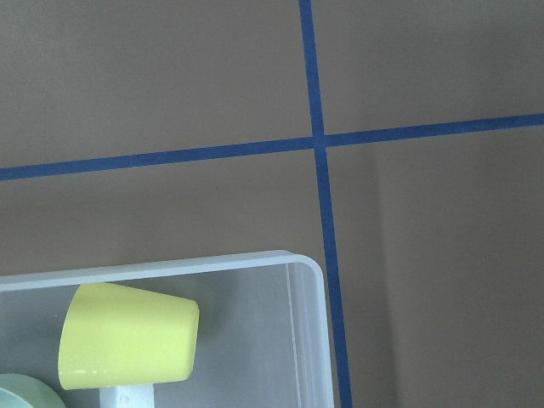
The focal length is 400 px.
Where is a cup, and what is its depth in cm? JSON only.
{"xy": [127, 347], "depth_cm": 26.5}
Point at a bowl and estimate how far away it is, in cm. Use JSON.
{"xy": [14, 393], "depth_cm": 30.0}
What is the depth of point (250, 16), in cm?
32.6
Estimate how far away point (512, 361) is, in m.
0.335
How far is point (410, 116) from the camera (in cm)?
33.1
